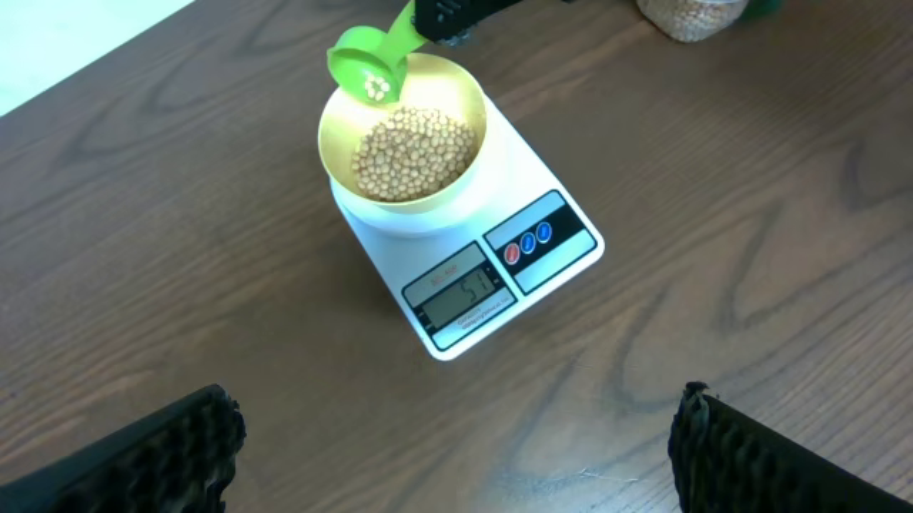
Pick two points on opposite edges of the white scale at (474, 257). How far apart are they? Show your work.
True size ≈ 15.2 cm
Edge pixels: (382, 278), (550, 169)
Size in pixels = sqrt((550 - 382)^2 + (278 - 169)^2) = 200 px
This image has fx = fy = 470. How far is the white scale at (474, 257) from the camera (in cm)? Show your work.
Depth = focal length * true size / size in pixels = 470 * 15.2 / 200 = 35.7 cm
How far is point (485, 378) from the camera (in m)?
0.333
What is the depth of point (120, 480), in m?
0.064
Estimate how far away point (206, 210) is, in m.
0.407
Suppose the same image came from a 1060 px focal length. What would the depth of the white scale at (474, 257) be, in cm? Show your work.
Depth = focal length * true size / size in pixels = 1060 * 15.2 / 200 = 80.6 cm
